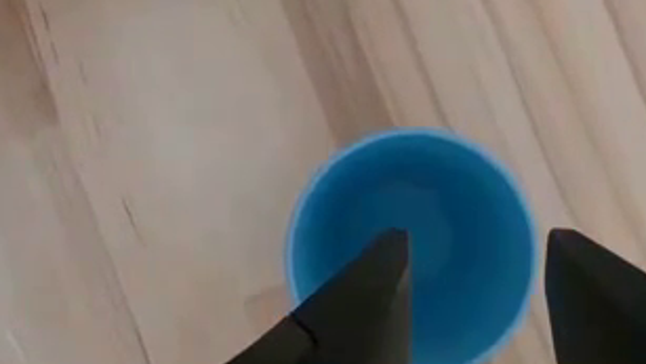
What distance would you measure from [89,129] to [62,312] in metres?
0.081

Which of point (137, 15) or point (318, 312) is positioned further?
point (137, 15)

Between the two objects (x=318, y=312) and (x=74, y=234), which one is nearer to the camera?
(x=318, y=312)

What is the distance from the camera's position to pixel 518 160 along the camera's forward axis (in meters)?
0.312

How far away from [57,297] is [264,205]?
98mm

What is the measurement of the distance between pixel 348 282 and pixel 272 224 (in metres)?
0.234

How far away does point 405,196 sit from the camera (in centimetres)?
31.2

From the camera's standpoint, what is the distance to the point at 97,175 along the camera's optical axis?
322mm

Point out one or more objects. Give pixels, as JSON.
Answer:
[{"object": "blue cup", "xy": [421, 251]}]

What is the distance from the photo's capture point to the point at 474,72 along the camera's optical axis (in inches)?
12.36

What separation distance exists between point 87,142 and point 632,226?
254 millimetres

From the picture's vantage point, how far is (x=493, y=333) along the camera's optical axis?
216 millimetres

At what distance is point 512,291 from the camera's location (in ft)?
0.725

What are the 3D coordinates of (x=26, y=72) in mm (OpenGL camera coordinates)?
(-131, 50, -325)

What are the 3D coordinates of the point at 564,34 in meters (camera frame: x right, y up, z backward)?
(0.116, 0.071, -0.312)

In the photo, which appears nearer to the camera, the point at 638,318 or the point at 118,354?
the point at 638,318

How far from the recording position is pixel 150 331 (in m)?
0.319

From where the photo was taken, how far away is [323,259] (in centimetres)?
25.7
